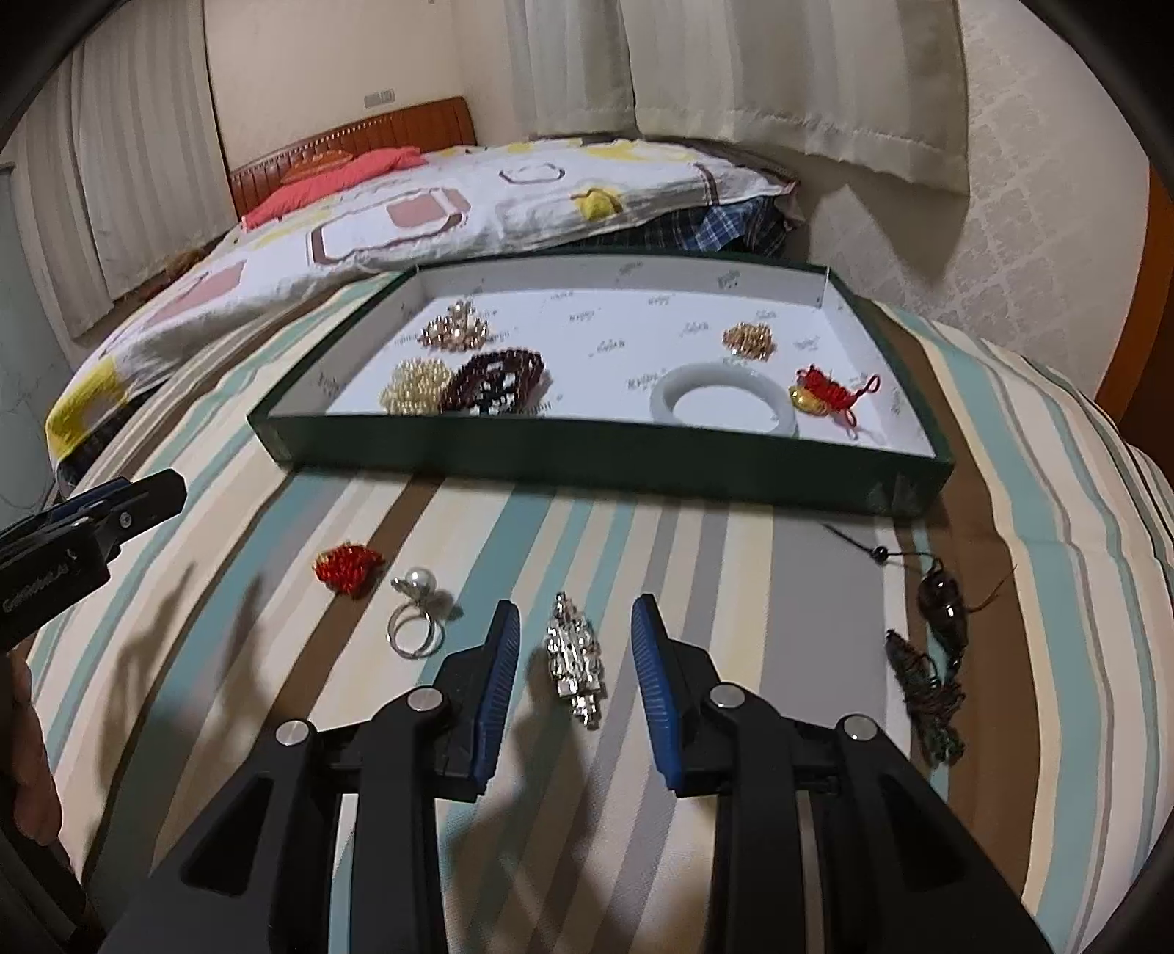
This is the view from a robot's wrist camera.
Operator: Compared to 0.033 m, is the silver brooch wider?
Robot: no
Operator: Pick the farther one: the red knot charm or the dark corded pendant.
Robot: the red knot charm
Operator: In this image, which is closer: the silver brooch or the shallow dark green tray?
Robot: the silver brooch
